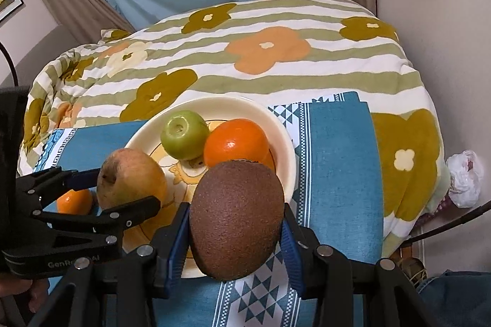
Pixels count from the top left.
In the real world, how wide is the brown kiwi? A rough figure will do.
4 cm

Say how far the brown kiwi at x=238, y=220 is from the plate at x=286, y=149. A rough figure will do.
11 cm

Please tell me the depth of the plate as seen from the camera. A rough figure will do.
19 cm

